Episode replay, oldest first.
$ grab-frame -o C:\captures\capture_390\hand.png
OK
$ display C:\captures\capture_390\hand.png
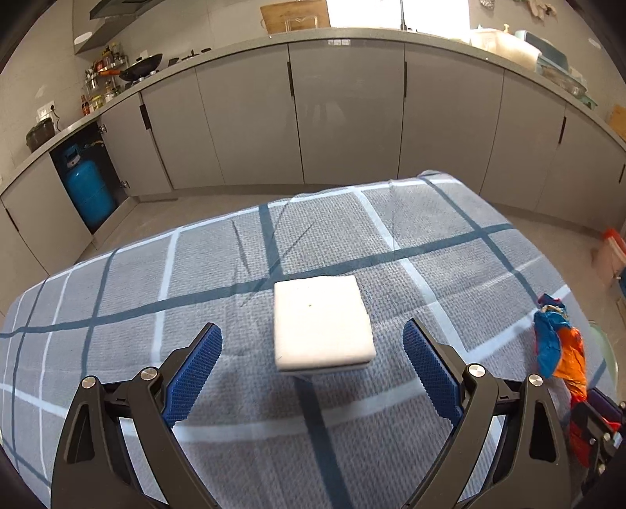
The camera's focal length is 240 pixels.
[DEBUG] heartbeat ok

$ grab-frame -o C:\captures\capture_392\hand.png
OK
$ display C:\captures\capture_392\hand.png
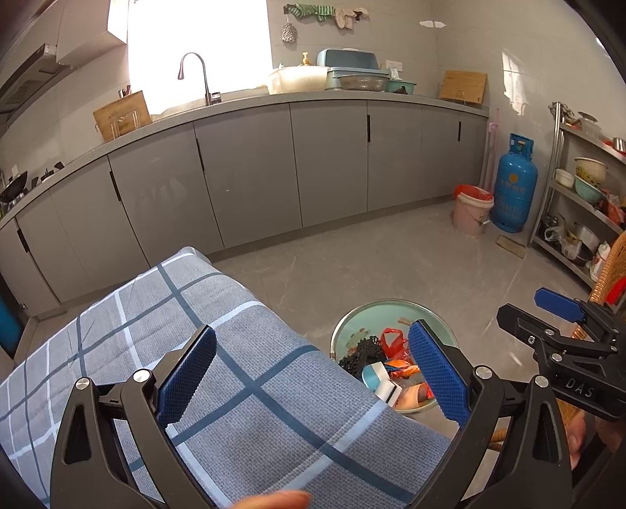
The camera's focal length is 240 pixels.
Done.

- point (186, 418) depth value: 18.5 centimeters
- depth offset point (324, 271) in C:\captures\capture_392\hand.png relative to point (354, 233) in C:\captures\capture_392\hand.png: -23.3 centimeters
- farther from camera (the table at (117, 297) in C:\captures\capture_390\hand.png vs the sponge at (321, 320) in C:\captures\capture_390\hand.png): the table
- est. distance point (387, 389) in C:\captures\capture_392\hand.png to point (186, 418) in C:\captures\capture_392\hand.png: 29.7 centimeters
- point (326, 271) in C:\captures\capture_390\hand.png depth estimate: 19.0 centimeters
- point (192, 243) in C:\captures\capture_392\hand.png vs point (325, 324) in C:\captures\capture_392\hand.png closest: point (325, 324) in C:\captures\capture_392\hand.png
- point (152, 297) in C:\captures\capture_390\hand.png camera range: 18.3 centimeters
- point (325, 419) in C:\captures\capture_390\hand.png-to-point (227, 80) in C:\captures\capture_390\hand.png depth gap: 64.2 centimeters
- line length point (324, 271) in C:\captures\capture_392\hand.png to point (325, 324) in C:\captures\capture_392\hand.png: 30.3 centimeters
